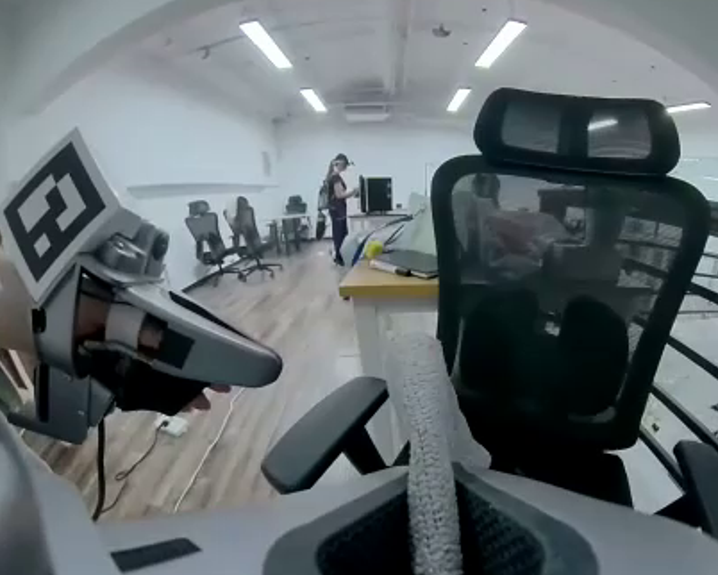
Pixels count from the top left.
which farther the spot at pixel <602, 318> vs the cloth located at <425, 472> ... The spot at pixel <602, 318>
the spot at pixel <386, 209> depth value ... 362.7 cm
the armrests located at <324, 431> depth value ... 34.8 cm
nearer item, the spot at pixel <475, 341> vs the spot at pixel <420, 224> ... The spot at pixel <475, 341>
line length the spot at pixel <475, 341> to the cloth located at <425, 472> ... 45.1 cm
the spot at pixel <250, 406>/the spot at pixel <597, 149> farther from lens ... The spot at pixel <250, 406>
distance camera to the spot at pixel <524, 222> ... 42.0 cm
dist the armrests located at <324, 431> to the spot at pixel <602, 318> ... 49.2 cm
